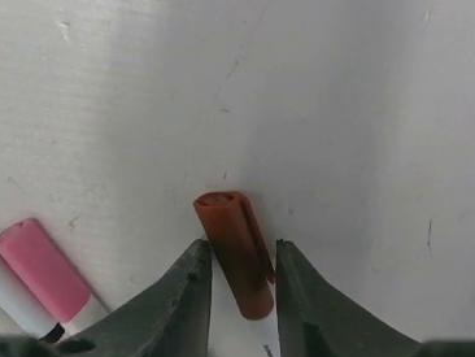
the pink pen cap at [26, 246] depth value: 14.0 cm.
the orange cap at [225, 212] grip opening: 1.4 cm.
